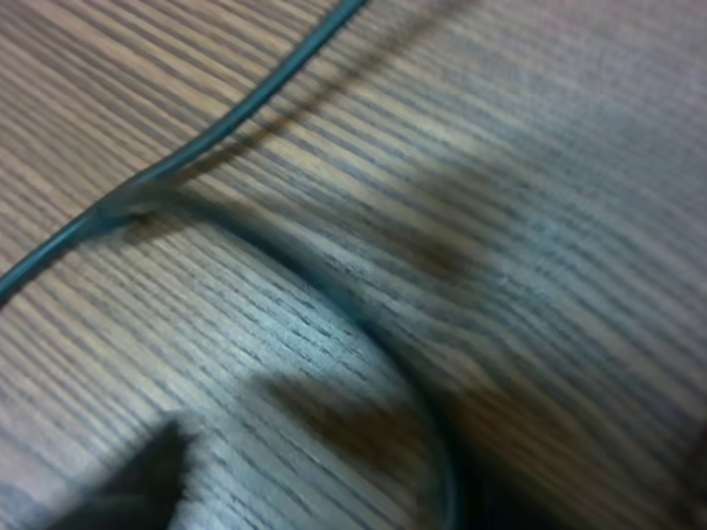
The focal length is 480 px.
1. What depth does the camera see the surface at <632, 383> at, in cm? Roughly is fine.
About 11 centimetres
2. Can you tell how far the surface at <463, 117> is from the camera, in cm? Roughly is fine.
About 11 centimetres
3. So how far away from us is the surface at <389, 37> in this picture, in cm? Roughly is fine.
About 12 centimetres
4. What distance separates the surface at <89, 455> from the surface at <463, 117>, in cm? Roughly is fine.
About 13 centimetres
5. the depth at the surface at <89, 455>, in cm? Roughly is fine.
About 12 centimetres
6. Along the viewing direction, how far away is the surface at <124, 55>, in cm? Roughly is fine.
About 13 centimetres
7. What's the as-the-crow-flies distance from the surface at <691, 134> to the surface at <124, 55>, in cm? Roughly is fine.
About 14 centimetres
